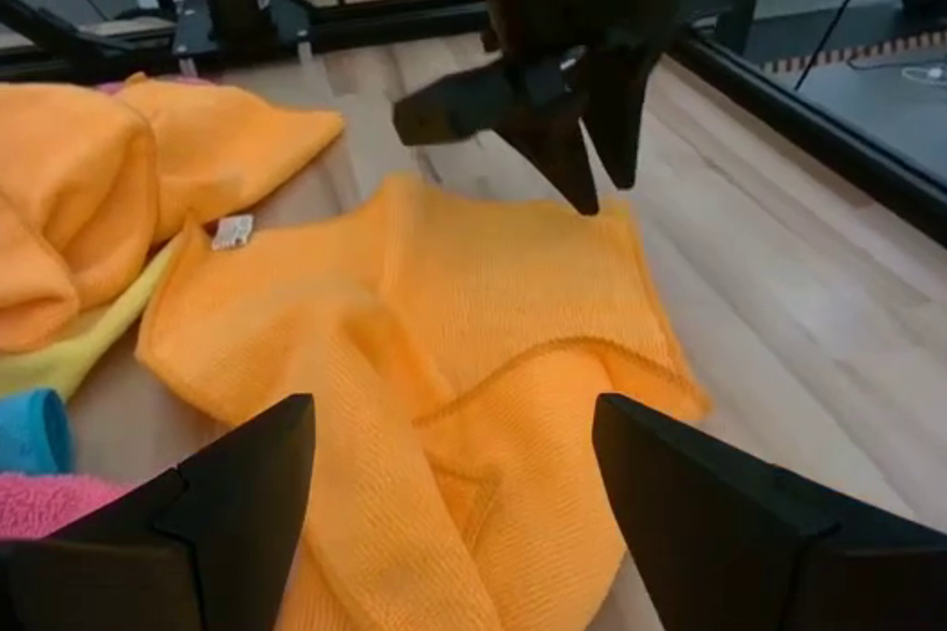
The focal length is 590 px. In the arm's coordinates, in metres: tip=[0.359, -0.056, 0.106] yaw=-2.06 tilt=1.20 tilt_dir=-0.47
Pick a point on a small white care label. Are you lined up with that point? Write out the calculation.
Small white care label: at (235, 228)
Where the gripper would land if lowered straight down: (463, 612)
Offset right in the image ~ -0.121 m
Offset up in the image ~ 0.222 m
Image right, in the arm's axes = (cos(yaw), sin(yaw)) = (cos(-2.06), sin(-2.06)) = (-0.470, -0.883)
Image up, in the arm's axes = (-sin(yaw), cos(yaw)) = (0.883, -0.470)
Move = offset right * image right + offset up * image up = -0.121 * (-0.470, -0.883) + 0.222 * (0.883, -0.470) = (0.253, 0.003) m
Target = tip + move = (0.359, -0.056) + (0.253, 0.003) = (0.612, -0.053) m
Length of the move = sqrt(0.253**2 + 0.003**2) = 0.253 m
Lined up (within 0.02 m)? 0.253 >= 0.02, so no
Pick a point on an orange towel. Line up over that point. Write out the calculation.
Orange towel: at (455, 312)
Where the gripper would land if lowered straight down: (463, 612)
Offset right in the image ~ 0.005 m
Offset up in the image ~ 0.146 m
Image right, in the arm's axes = (cos(yaw), sin(yaw)) = (cos(-2.06), sin(-2.06)) = (-0.470, -0.883)
Image up, in the arm's axes = (-sin(yaw), cos(yaw)) = (0.883, -0.470)
Move = offset right * image right + offset up * image up = 0.005 * (-0.470, -0.883) + 0.146 * (0.883, -0.470) = (0.127, -0.073) m
Target = tip + move = (0.359, -0.056) + (0.127, -0.073) = (0.486, -0.129) m
Length of the move = sqrt(0.127**2 + (-0.073)**2) = 0.146 m
Lined up before moving (within 0.02 m)? 0.146 >= 0.02, so no
